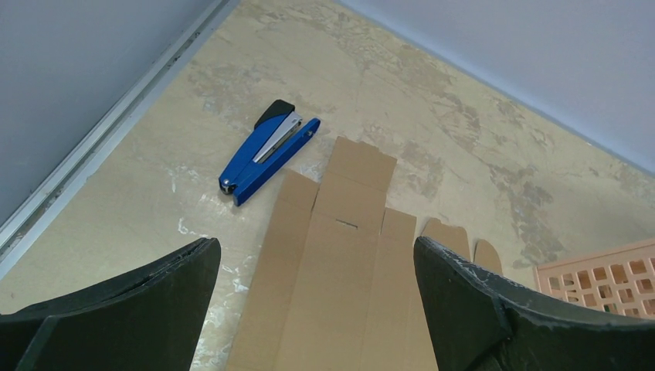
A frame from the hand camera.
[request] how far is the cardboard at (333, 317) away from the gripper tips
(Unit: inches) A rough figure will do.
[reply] roughly 10 in
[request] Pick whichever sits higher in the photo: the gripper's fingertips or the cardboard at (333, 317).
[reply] the gripper's fingertips
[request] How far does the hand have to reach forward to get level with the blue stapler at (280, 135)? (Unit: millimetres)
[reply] roughly 244 mm
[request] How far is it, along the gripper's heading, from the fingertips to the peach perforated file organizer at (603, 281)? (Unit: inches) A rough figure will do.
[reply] roughly 4 in
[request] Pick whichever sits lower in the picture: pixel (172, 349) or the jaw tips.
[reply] pixel (172, 349)
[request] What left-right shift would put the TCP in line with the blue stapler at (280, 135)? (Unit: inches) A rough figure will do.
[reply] left 2 in
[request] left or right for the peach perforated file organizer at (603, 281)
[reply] right
